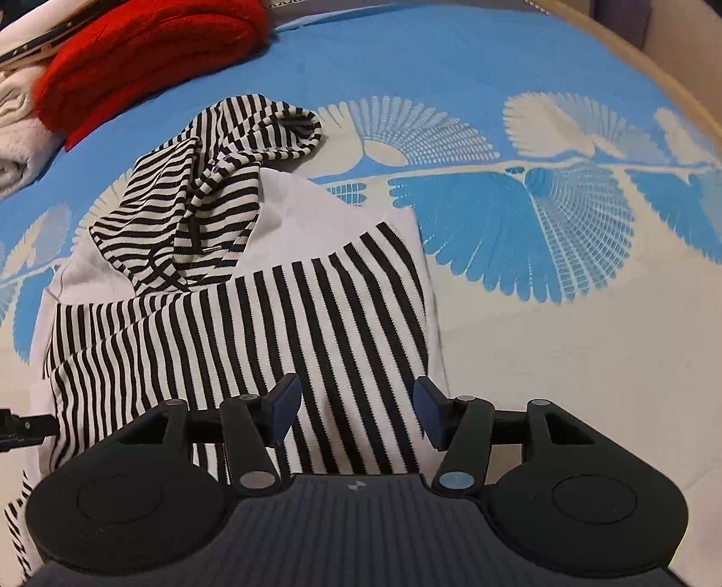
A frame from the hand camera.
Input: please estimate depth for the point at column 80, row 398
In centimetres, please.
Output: around 25.2 centimetres
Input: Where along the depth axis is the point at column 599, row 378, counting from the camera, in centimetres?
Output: around 20.1 centimetres
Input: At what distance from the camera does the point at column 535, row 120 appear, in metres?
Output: around 0.335 metres
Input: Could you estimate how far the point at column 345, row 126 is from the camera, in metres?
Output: around 0.365 metres
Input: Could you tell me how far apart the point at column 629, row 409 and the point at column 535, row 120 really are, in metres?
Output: around 0.345 metres
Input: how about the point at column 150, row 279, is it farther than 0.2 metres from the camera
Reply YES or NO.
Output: YES
